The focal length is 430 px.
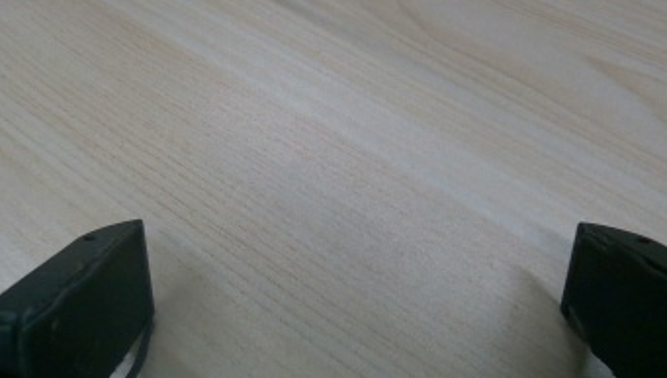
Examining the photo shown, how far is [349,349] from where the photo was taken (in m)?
0.094

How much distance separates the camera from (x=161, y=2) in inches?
5.76

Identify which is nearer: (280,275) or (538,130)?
(280,275)

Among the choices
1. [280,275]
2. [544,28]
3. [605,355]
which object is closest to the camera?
[605,355]

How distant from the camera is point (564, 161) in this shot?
12.0 cm

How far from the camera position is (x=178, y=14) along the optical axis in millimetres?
144

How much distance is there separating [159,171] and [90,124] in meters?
0.027

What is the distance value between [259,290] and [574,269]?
67mm

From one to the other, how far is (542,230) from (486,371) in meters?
0.039

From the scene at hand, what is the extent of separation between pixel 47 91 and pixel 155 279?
72mm

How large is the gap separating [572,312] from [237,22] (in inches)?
5.05

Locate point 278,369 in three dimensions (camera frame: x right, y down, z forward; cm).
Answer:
(-1.2, 4.0, 9.1)

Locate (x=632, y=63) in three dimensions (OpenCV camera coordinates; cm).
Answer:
(9.5, -4.0, 13.9)

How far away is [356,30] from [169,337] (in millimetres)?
108

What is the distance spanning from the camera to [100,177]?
11.3 cm

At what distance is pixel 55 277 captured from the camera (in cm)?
6.0

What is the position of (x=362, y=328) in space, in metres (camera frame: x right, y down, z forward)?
(0.007, 0.032, 0.096)

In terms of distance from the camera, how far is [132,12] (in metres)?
0.144

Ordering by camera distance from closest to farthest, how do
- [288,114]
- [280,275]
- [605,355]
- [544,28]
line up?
[605,355] → [280,275] → [288,114] → [544,28]

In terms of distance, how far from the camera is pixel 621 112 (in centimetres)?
12.9

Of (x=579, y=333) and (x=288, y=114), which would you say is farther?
(x=288, y=114)

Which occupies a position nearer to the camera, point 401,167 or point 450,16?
point 401,167

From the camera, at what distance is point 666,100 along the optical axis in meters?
0.132
